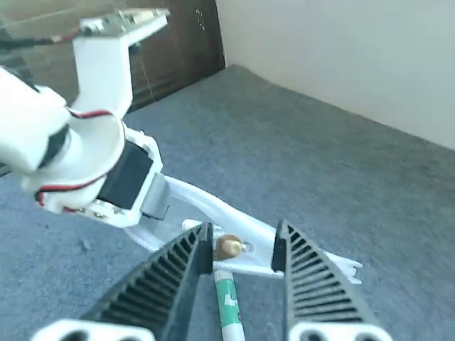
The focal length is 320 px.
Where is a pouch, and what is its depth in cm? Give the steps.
Position in the image: (229, 306)
Edge pixels: (218, 307), (238, 304)
Size in the image = sqrt((238 - 218)^2 + (307 - 304)^2) = 20 px
True size: about 2.0 cm
Depth = focal length * true size / size in the image = 320 * 2.0 / 20 = 32.0 cm
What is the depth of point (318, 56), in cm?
55.0
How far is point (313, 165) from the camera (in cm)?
46.6
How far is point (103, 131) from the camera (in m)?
0.154
